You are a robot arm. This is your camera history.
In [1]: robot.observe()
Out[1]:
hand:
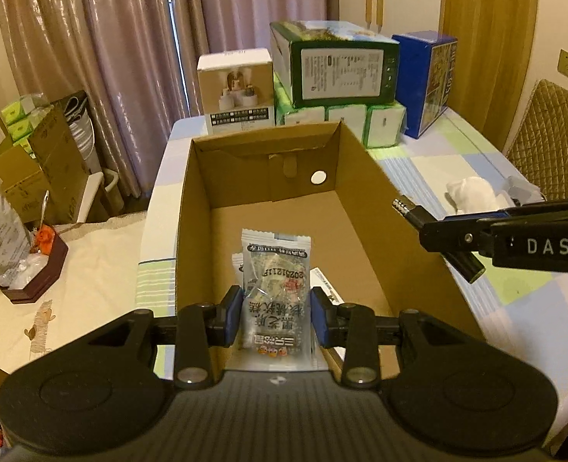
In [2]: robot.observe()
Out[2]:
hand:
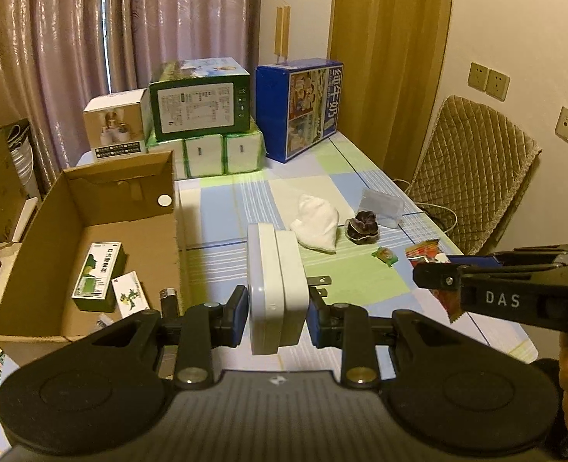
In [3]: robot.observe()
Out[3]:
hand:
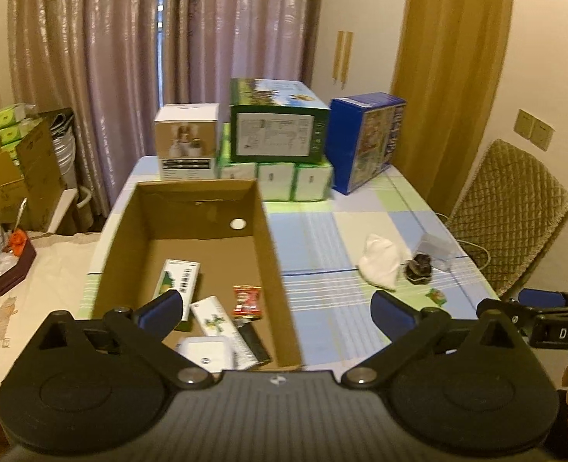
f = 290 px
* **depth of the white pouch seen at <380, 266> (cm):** 49.8
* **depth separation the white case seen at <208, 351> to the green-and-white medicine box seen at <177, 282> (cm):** 10.5
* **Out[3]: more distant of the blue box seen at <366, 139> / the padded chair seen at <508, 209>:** padded chair
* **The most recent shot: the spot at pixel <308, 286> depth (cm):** 49.2
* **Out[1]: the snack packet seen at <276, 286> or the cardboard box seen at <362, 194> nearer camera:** snack packet
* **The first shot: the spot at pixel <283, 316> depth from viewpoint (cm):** 14.0
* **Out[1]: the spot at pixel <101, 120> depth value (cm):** 125.3
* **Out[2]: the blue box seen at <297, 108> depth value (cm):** 63.3
